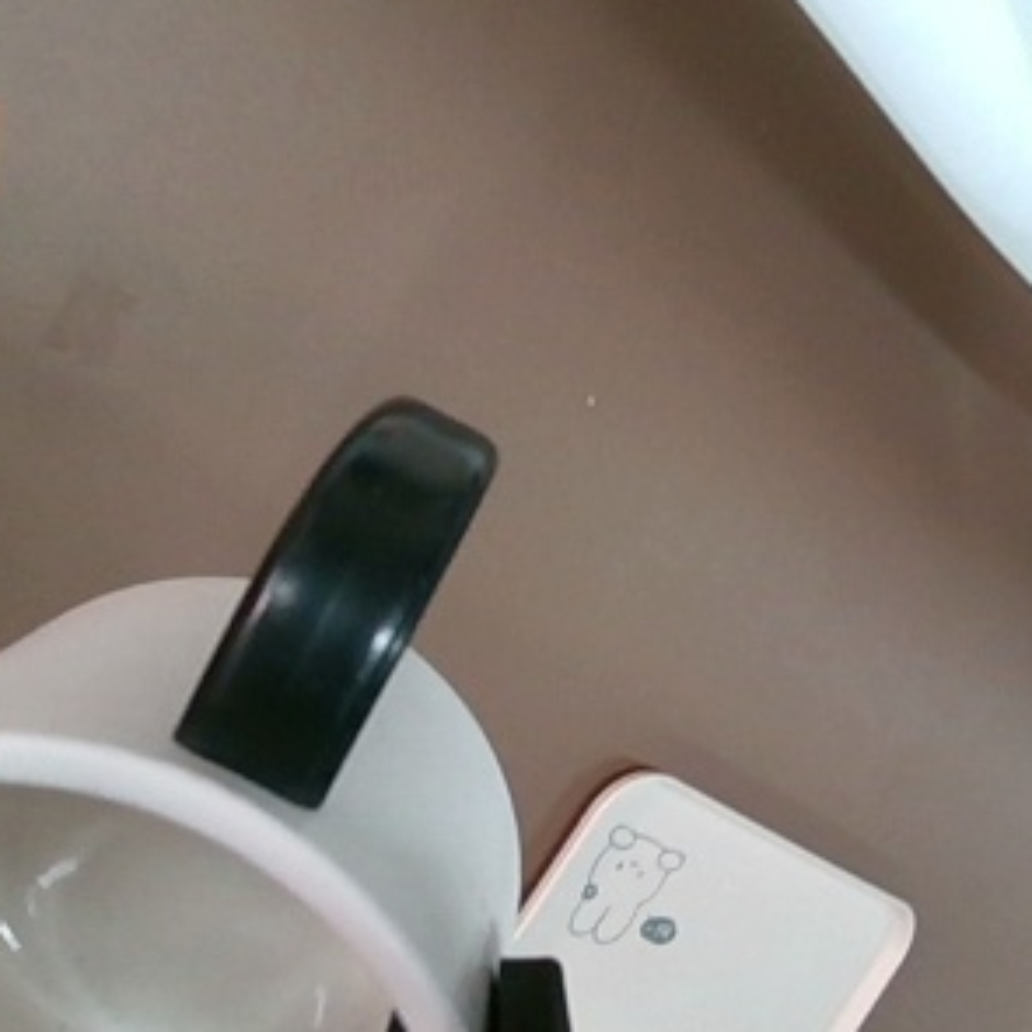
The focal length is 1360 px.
The span of the black handle located at [337, 596] from edge to edge is 0.017 metres.
The distance from the camera to the black handle located at [337, 596] comes out to 0.139 metres.
